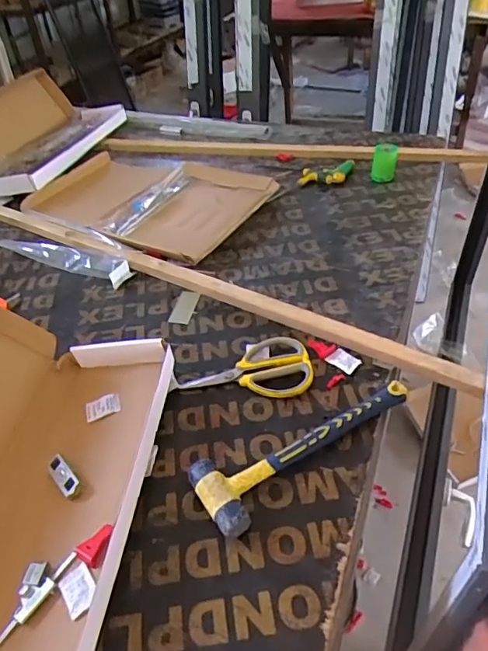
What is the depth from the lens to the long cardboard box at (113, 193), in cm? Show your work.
Edge pixels: (21, 209), (278, 186)
Physical size across the line of sight ≈ 47.9 cm
Size in pixels = √((278 − 21)² + (209 − 186)²) = 258 px
Focal length ≈ 500 px
Depth = focal length × physical size ÷ size in pixels = 500 × 47.9 ÷ 258 = 92.8 cm
